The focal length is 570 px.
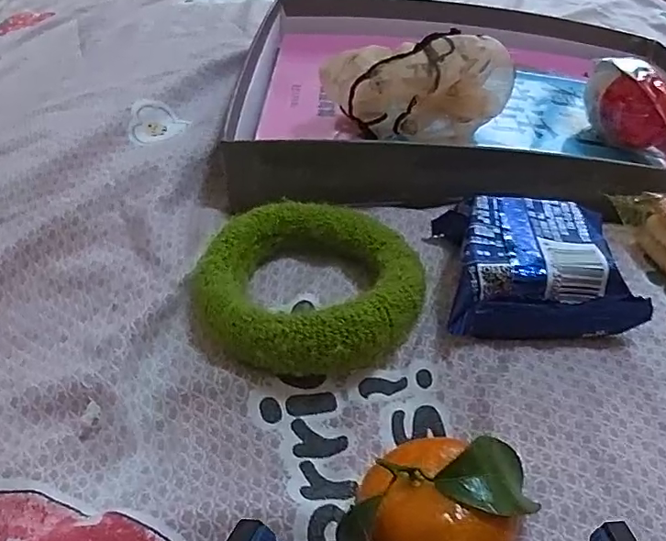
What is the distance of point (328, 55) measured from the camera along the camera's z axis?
1.185 ft

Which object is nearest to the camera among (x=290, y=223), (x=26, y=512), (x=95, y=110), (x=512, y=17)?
(x=26, y=512)

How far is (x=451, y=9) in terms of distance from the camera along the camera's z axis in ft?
1.266

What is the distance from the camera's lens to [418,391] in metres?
0.164

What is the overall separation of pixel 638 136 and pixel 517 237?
140 millimetres

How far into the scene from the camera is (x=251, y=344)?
16.1 cm

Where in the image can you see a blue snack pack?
(538, 266)

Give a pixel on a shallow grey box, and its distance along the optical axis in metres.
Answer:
(409, 179), 0.227 metres

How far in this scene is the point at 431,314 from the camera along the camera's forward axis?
18.6cm

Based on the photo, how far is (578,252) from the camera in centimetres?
17.3

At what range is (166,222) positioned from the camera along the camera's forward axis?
8.59 inches

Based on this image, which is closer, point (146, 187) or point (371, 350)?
point (371, 350)

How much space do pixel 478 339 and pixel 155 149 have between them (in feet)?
0.584

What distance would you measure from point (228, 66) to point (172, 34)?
0.093m

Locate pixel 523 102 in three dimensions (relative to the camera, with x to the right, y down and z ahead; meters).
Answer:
(0.109, -0.105, 0.319)

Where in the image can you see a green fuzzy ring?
[307, 283]

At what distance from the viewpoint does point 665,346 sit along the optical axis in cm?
16.7

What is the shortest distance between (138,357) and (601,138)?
259 millimetres

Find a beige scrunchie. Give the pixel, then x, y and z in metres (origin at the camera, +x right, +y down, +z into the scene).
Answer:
(419,84), at (0.032, -0.076, 0.219)

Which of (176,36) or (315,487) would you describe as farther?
(176,36)

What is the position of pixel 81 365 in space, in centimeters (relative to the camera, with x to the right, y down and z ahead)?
(-8.1, 2.6, 16.7)
